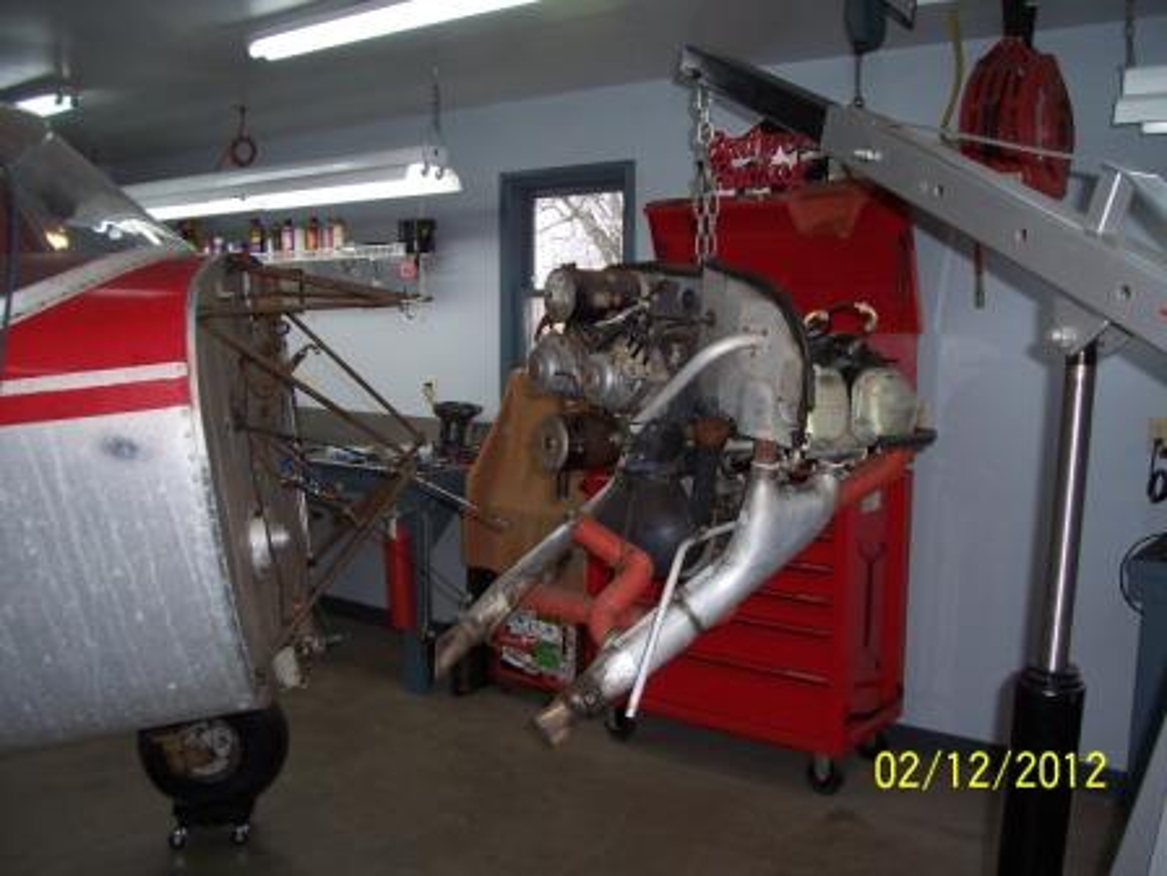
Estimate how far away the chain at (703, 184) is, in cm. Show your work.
Edge pixels: (701, 83), (707, 262)
True size ≈ 37.5 cm
Size in the image = √((707 - 701)² + (262 - 83)²) = 179 px
Focal length ≈ 1150 px
Depth = focal length × true size / size in the image = 1150 × 37.5 / 179 = 240.9 cm
